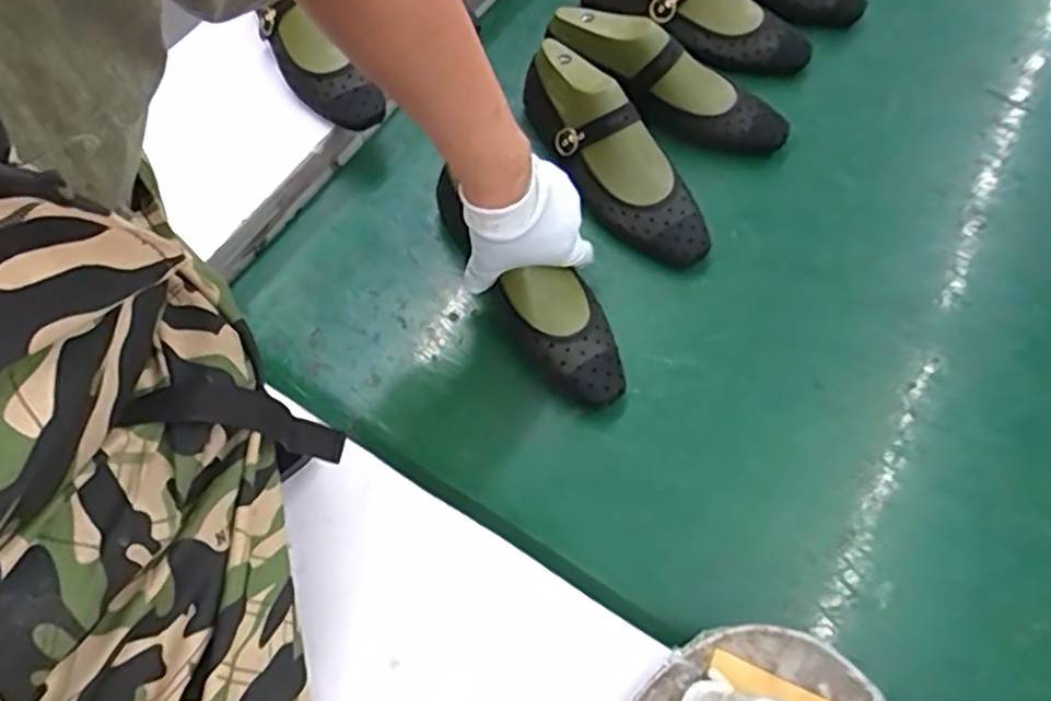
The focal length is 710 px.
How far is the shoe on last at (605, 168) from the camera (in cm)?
74.6
